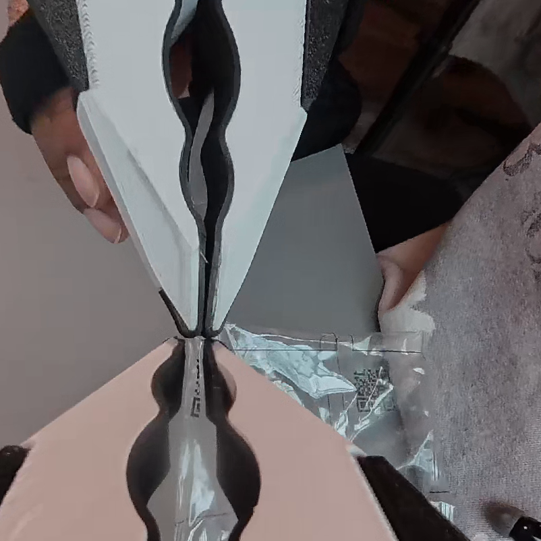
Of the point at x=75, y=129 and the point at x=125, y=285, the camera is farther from the point at x=125, y=285.
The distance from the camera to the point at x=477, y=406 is 24.5 centimetres.
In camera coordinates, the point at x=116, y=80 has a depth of 14.2 centimetres.
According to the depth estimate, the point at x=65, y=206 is 25.8 centimetres from the camera.
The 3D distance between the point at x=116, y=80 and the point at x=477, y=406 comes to 19.5 centimetres.
